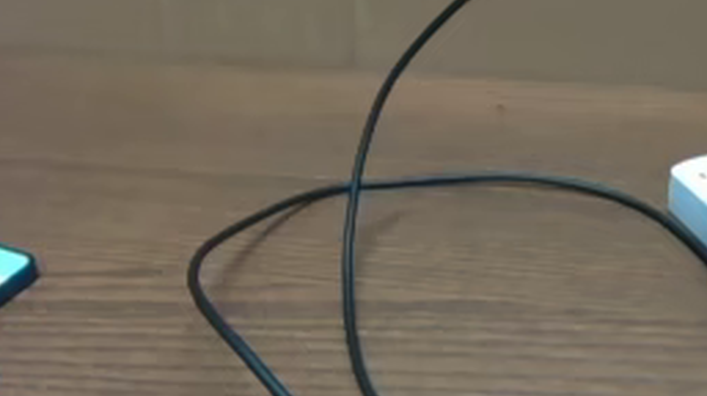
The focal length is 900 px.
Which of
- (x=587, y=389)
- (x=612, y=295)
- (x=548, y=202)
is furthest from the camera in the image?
(x=548, y=202)

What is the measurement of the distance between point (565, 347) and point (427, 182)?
15.3 cm

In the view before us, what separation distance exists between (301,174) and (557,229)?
0.501 ft

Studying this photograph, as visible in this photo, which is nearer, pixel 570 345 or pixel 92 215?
pixel 570 345

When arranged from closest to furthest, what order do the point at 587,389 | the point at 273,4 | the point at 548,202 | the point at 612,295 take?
the point at 587,389
the point at 612,295
the point at 548,202
the point at 273,4

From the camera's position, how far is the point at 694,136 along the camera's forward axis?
0.536m

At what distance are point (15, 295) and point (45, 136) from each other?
0.170 meters

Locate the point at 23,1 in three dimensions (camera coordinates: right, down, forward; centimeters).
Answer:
(-24.6, -15.0, 70.2)

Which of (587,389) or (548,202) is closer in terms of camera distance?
(587,389)

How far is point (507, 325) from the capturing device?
395 mm

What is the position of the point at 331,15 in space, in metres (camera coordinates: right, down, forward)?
(-0.014, -0.131, 0.640)

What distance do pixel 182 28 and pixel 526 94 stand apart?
0.262 metres

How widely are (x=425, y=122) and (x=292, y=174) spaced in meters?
0.099

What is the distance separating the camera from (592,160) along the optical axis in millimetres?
516

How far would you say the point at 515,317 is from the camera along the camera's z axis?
400 millimetres

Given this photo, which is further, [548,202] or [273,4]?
[273,4]

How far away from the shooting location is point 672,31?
0.581 m

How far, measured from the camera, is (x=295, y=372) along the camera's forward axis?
1.253ft

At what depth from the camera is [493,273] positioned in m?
0.429

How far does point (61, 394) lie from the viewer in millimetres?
381

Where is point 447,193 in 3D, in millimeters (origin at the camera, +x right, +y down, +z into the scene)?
(53, -3, 495)

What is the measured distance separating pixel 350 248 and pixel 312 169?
102 mm

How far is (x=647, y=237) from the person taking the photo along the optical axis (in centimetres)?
44.5
